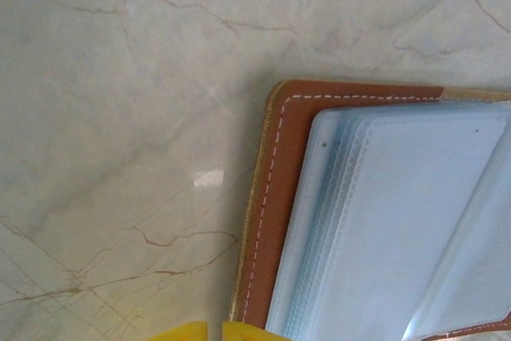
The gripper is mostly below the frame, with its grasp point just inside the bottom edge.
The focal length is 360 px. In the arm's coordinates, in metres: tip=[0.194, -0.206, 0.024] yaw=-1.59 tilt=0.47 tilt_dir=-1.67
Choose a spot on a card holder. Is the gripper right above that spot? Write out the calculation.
Card holder: pixel (277, 193)
Spot straight below the gripper: (199, 314)
Offset right in the picture ~ 0.018 m
Offset up in the picture ~ 0.036 m
Picture right, in the arm's axes = (cos(yaw), sin(yaw)) = (cos(-1.59), sin(-1.59)) = (-0.019, -1.000)
Picture up, in the arm's axes = (-sin(yaw), cos(yaw)) = (1.000, -0.019)
Move = offset right * picture right + offset up * picture up = 0.018 * (-0.019, -1.000) + 0.036 * (1.000, -0.019) = (0.036, -0.019) m
Goal = tip + move = (0.194, -0.206) + (0.036, -0.019) = (0.230, -0.225) m
Length of the move = sqrt(0.036**2 + (-0.019)**2) = 0.041 m
Lined up (within 0.02 m)? 0.041 >= 0.02, so no
